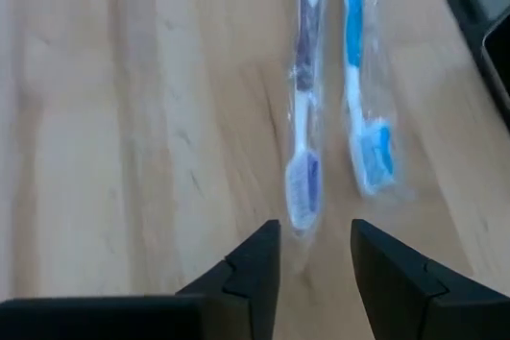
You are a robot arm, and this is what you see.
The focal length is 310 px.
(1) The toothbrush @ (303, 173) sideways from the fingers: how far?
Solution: left: 0.002 m
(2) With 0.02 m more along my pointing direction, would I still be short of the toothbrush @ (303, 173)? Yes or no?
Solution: yes
